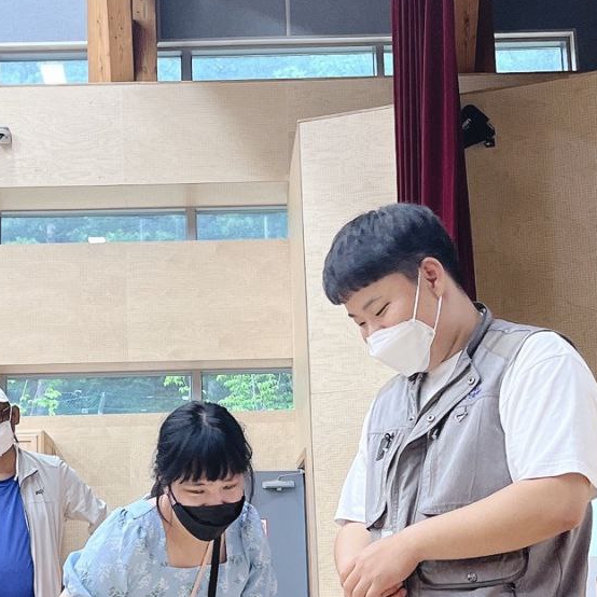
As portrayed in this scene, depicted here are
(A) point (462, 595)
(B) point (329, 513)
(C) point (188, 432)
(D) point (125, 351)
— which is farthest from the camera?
(D) point (125, 351)

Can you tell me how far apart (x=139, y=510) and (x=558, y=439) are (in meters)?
1.00

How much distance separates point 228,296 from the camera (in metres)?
8.56

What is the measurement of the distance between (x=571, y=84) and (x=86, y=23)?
3.27m

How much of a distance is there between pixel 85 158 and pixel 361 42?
7.03 ft

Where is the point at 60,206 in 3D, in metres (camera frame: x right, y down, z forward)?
(-1.57, -0.61, 8.67)

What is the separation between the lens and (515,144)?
815 cm

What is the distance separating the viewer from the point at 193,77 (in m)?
9.19

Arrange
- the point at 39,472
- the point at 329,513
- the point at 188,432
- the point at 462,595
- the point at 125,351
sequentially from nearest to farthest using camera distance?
the point at 462,595, the point at 188,432, the point at 39,472, the point at 329,513, the point at 125,351

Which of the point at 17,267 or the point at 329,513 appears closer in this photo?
the point at 329,513

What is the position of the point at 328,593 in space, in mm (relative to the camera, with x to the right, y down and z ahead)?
(160, 1598, 7092)

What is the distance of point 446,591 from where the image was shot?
72.3 inches

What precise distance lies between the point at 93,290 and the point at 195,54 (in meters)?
1.89

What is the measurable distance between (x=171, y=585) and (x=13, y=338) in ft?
20.0

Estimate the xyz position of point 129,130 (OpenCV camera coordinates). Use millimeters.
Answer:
(-1097, -1085, 8550)

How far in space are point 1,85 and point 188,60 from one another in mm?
1344

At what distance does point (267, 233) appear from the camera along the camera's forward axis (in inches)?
346

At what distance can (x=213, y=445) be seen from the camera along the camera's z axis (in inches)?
93.5

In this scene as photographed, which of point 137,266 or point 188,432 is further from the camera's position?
point 137,266

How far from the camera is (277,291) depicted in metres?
8.59

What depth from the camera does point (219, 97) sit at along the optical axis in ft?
28.4

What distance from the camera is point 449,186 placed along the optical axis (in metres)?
7.06

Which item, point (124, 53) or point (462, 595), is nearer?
point (462, 595)
